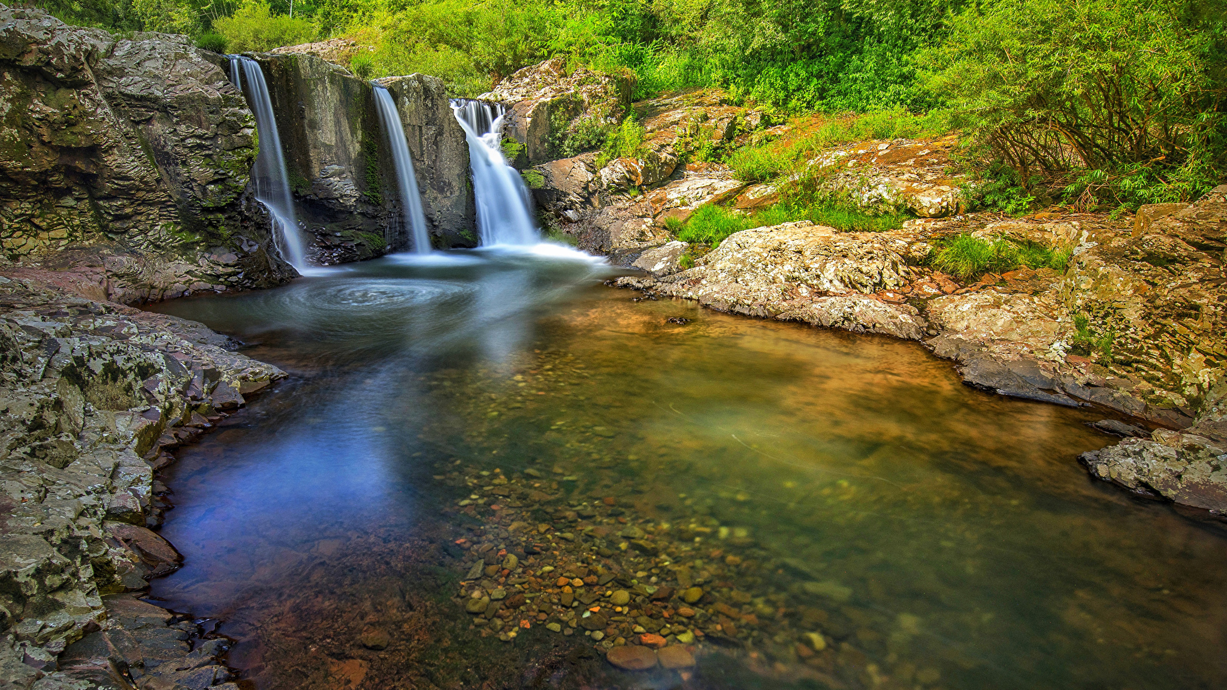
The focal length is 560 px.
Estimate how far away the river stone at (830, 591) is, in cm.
306.1
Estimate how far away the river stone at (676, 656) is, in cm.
262.5
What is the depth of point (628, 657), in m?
2.62
